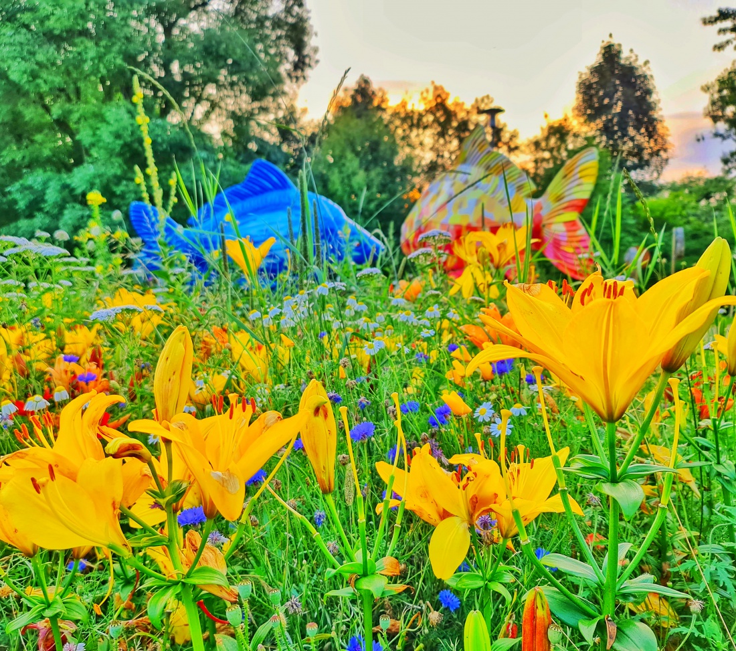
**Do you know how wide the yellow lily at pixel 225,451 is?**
0.118 m

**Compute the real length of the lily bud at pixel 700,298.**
0.099 m

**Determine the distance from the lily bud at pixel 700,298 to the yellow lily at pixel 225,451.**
0.353 m

